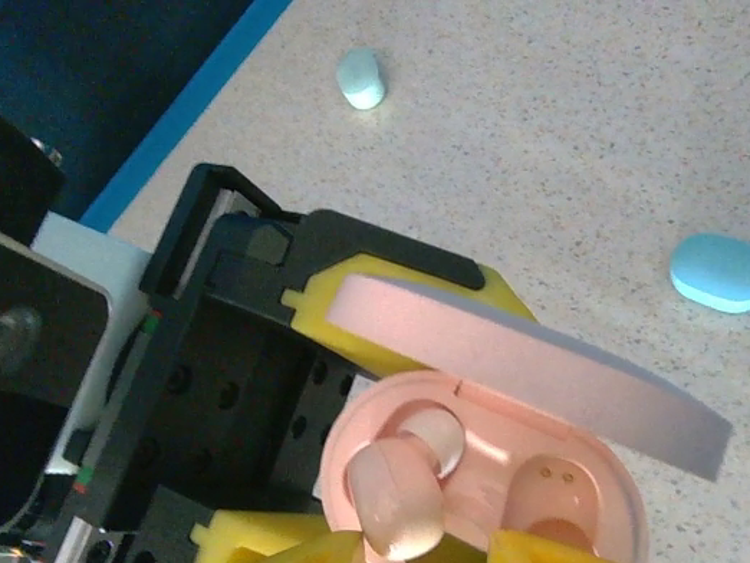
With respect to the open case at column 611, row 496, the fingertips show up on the left side of the frame.
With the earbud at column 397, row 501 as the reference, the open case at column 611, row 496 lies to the right in the picture.
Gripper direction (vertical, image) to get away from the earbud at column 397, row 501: down.
